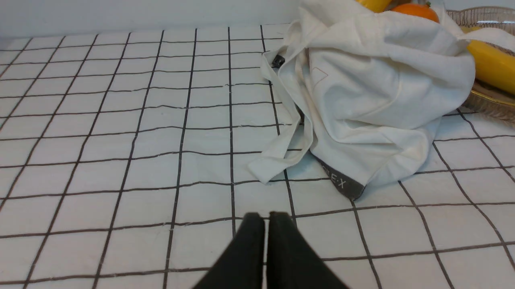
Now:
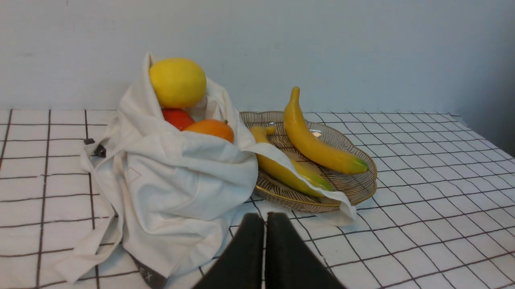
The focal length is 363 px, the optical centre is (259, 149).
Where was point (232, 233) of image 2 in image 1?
[438, 149]
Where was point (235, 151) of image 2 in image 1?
[449, 40]
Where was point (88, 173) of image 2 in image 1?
[269, 83]
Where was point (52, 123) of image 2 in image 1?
[232, 39]
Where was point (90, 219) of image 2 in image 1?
[274, 125]
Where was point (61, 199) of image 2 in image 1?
[246, 106]
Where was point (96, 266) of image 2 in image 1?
[285, 170]
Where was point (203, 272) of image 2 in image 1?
[405, 187]
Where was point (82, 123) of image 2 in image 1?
[259, 38]
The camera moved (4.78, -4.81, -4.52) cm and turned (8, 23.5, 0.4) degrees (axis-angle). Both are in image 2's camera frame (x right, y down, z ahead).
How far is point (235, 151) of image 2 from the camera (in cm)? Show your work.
In image 1: (449, 40)
Lens distortion: small
Without the rotation = (449, 40) rotated by (-8, -23.5, -0.4) degrees = (282, 102)
Shift in y = 102 - 151 = -49 px
Pixels from centre = 102 - 149 = -47 px
Depth = (focal length * move down - pixels from centre * move ahead) / shift = (363 * (-4.81) - (-47) * (-4.52)) / (-49) = (-1746.03 - 212.44) / (-49) = -1958.47 / (-49) = 40.0 cm
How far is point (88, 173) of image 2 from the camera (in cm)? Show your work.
In image 1: (269, 83)
Lens distortion: small
Without the rotation = (269, 83) rotated by (-8, -23.5, -0.4) degrees = (113, 133)
Shift in y = 133 - 173 = -40 px
Pixels from centre = 133 - 149 = -16 px
Depth = (focal length * move down - pixels from centre * move ahead) / shift = (363 * (-4.81) - (-16) * (-4.52)) / (-40) = (-1746.03 - 72.32) / (-40) = -1818.35 / (-40) = 45.5 cm
